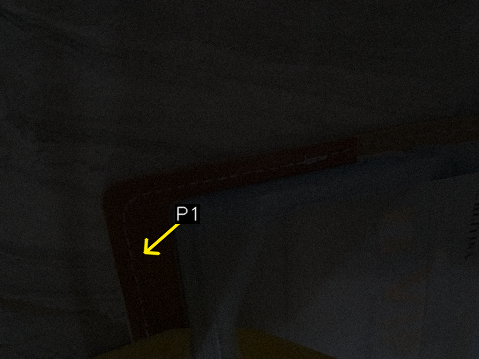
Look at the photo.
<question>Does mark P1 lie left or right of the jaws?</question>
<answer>left</answer>
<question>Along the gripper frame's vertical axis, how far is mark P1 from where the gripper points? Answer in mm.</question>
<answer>27 millimetres up</answer>
